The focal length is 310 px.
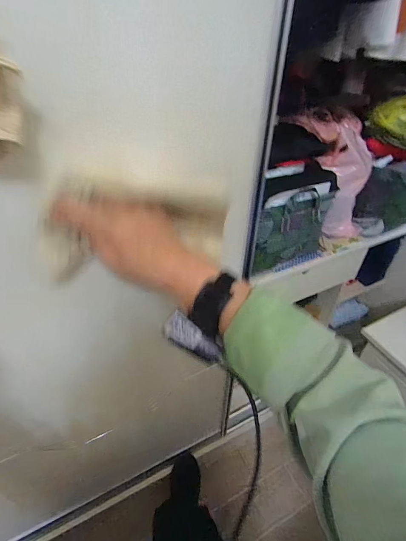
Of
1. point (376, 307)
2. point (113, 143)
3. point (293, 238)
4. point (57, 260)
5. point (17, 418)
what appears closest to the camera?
point (113, 143)

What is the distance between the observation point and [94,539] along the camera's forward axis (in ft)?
3.036

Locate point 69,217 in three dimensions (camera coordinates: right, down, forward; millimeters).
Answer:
(-149, -59, 352)

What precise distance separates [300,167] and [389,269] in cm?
80.0

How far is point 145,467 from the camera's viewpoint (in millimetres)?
974

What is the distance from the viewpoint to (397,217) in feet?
3.010

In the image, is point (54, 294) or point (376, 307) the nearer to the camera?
point (54, 294)

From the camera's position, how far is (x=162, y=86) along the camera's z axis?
34.9 cm

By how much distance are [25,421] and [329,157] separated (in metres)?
0.884

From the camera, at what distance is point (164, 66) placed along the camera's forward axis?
0.340m

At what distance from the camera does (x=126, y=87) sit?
0.327 metres

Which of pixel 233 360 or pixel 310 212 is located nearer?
pixel 233 360

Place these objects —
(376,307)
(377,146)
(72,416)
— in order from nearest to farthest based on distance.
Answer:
(72,416), (377,146), (376,307)

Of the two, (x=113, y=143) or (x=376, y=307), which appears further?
(x=376, y=307)

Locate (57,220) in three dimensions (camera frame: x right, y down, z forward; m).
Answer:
(-0.163, -0.056, 0.354)

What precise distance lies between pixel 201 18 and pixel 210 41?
23 millimetres

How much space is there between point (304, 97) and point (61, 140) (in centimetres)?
76.0

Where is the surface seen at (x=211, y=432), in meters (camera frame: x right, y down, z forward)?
(0.027, 0.518, 1.006)

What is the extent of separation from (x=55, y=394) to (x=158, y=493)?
0.625 m

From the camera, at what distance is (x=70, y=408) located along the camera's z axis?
0.630 m

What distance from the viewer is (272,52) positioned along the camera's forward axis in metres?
0.362

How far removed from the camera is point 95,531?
3.063ft

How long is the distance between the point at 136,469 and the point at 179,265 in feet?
2.832
